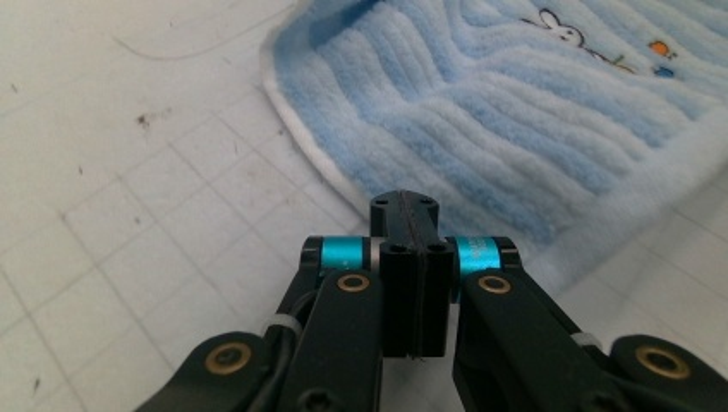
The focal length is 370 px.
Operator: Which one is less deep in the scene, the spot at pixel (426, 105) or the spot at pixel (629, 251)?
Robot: the spot at pixel (629, 251)
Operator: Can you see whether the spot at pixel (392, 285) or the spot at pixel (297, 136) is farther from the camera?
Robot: the spot at pixel (297, 136)
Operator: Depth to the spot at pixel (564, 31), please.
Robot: 16.5 centimeters
